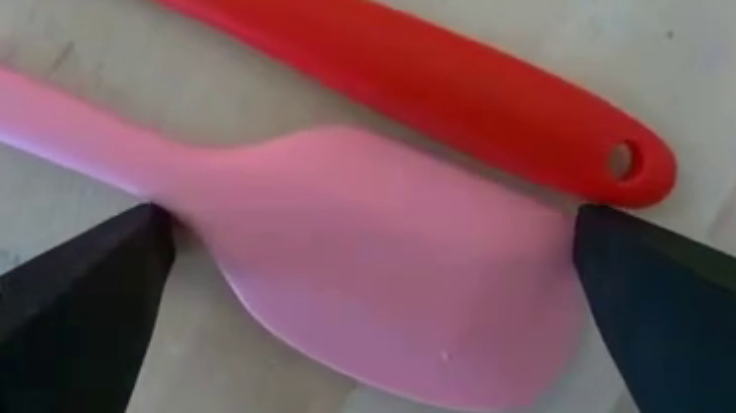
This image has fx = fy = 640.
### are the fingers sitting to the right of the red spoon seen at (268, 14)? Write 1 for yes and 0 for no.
1

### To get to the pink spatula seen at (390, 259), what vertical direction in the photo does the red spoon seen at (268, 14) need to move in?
down

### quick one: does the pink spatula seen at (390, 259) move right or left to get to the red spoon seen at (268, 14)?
left

